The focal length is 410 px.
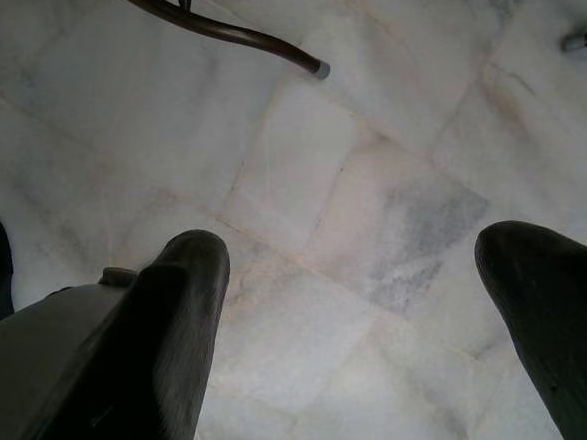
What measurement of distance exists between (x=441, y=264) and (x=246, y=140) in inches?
14.94

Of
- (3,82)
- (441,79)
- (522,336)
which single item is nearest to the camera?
(522,336)

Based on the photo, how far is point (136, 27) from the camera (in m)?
0.598

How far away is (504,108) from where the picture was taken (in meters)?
0.681

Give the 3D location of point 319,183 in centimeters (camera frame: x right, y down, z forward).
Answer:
(4.2, -5.8, 64.5)

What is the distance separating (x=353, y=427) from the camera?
0.665m

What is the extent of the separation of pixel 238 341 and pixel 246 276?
0.104 meters

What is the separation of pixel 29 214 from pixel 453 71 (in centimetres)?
69.8

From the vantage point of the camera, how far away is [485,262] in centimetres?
9.7

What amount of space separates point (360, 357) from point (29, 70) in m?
0.665

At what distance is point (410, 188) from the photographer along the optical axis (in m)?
0.664

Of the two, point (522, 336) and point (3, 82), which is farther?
point (3, 82)

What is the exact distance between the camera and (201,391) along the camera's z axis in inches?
3.47

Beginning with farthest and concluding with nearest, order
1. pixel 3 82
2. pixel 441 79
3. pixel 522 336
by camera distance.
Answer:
pixel 441 79 → pixel 3 82 → pixel 522 336

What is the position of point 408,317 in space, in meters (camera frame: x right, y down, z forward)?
(0.192, 0.162, 0.671)

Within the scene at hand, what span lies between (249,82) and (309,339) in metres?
0.416

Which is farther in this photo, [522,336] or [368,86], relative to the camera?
[368,86]

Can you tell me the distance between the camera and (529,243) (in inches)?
3.31

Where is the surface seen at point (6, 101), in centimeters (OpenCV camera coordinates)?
(-41.2, -17.0, 58.1)

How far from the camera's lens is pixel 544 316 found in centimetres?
7.4

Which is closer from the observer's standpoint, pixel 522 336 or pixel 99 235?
pixel 522 336

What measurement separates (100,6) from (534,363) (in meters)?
0.698

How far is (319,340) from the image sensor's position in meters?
0.653
